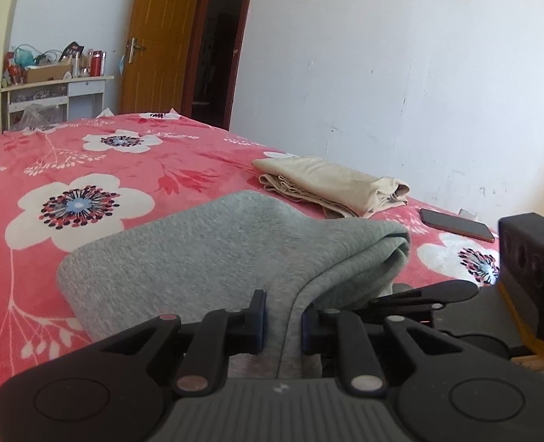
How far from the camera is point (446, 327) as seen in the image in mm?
141

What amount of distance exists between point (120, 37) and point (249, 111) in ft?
4.596

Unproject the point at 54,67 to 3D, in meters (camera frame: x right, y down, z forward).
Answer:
(-1.557, -1.095, 1.465)

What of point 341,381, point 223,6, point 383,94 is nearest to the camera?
point 341,381

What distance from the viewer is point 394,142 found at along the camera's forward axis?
136.7 centimetres

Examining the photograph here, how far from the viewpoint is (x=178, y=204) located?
0.438 meters

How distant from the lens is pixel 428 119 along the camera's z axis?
1213mm

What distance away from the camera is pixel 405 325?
0.278 feet

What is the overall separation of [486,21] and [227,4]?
2441 millimetres

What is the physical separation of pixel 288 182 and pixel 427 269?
0.905ft

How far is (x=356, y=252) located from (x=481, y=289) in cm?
11.7

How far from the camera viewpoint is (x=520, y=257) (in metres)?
0.120

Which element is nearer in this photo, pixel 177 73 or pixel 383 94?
pixel 383 94

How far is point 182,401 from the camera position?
0.172 ft

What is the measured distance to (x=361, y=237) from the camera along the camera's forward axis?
0.151 metres

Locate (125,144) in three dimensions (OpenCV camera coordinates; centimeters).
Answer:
(-39.7, -20.9, 71.4)

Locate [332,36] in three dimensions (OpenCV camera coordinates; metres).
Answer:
(0.339, -1.052, 1.425)

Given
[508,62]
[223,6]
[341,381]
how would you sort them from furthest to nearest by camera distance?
[223,6], [508,62], [341,381]

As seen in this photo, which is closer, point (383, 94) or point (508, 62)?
point (508, 62)

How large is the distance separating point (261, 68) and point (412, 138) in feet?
3.800

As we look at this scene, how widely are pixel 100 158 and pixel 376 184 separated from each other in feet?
1.897

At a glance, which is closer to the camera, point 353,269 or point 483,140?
point 353,269

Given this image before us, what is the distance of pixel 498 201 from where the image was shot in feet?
3.534
